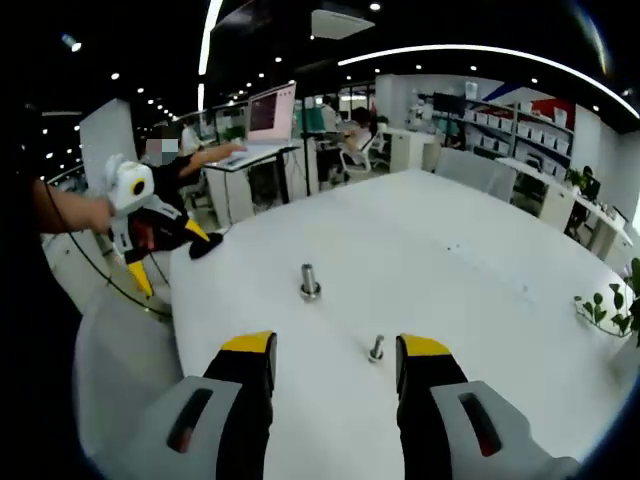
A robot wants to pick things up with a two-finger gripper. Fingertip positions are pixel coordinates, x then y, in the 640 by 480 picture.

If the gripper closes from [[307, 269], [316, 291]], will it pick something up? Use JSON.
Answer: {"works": true}

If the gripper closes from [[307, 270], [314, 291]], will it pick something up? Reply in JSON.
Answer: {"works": true}

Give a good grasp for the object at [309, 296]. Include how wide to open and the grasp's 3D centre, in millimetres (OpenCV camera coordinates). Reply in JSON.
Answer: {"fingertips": [[291, 287], [324, 273]], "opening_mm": 61, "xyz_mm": [-30, 58, 345]}

